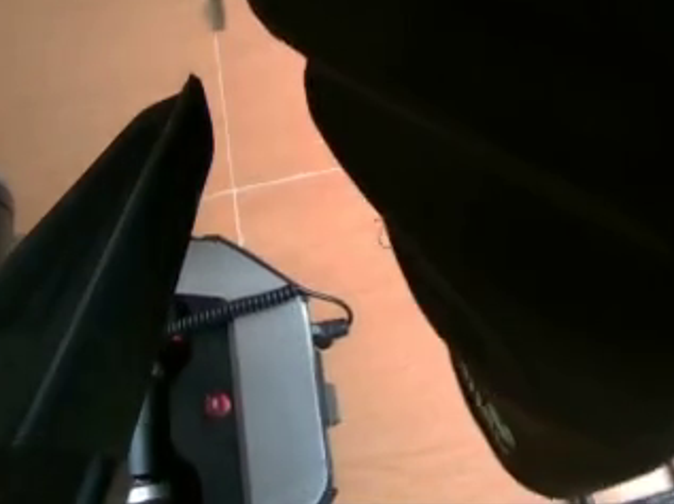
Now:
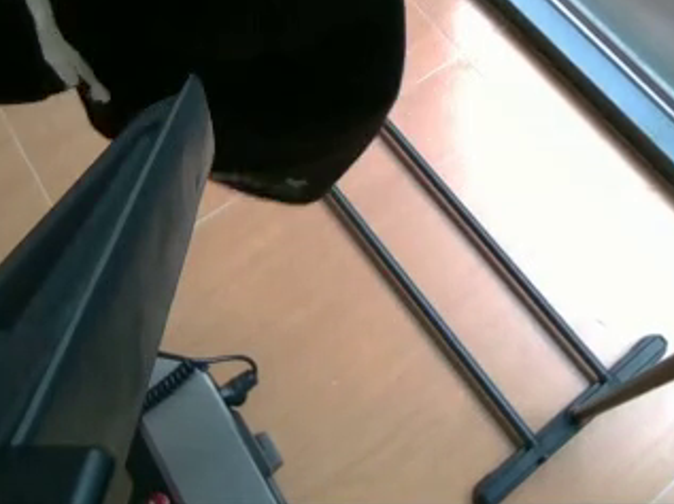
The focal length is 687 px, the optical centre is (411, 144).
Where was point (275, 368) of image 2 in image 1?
[367, 329]
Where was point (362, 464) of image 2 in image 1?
[412, 459]
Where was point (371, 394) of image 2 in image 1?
[445, 395]
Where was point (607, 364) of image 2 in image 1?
out of view
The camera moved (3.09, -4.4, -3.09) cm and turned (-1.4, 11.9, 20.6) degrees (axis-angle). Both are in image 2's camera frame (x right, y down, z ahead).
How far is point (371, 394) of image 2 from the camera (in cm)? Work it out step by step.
Same point in image 1: (445, 395)
Lens distortion: small
Corrected for the turn = (445, 395) rotated by (1.4, -11.9, -20.6) degrees = (388, 374)
Disparity in y = 374 − 394 = -20 px
Pixels from centre = 374 − 144 = 230 px
Depth = (focal length × move down − pixels from centre × move ahead) / disparity = (687 × (-4.4) − 230 × (-3.09)) / (-20) = (-3022.8 − (-710.7)) / (-20) = -2312.1 / (-20) = 115.6 cm
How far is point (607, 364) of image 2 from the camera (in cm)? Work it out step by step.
Same point in image 1: out of view, so can't triangulate
Estimated depth ≈ 115.8 cm
